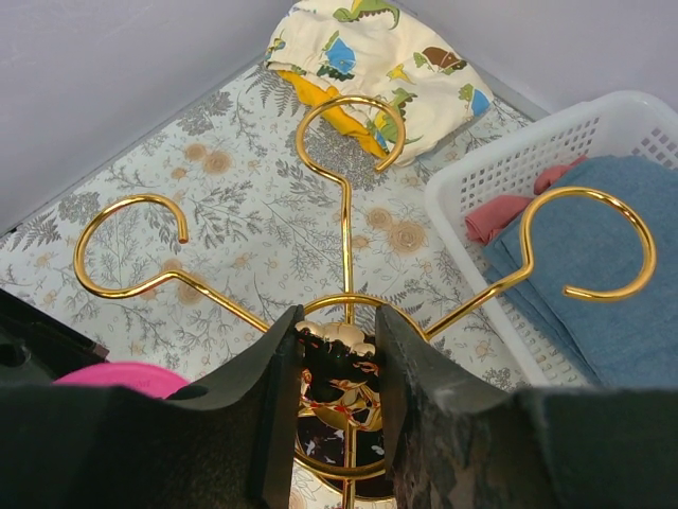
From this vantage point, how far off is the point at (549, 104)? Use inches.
21.6 in or so.
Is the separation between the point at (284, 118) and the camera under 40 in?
Yes.
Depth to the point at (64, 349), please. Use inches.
7.4 in or so.
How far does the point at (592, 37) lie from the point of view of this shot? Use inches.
It's about 17.4 in away.
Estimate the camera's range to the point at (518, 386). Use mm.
Close to 417 mm.
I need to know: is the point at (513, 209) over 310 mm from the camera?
Yes.
